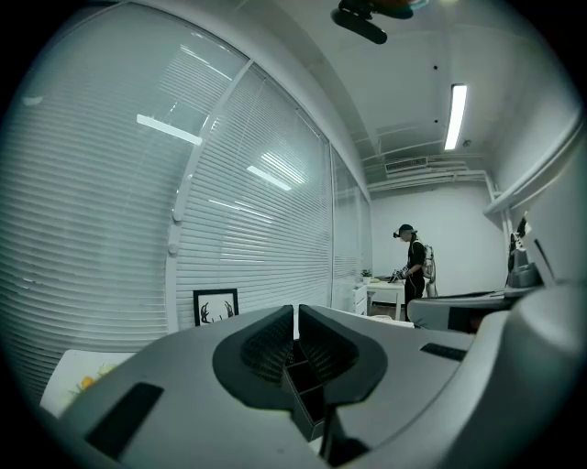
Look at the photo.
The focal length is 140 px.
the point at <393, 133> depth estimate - 6.4 feet.
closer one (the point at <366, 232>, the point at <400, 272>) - The point at <400, 272>.
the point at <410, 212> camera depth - 8.4 feet.
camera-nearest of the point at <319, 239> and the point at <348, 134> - The point at <319, 239>.
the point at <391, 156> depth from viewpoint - 8.3 feet.
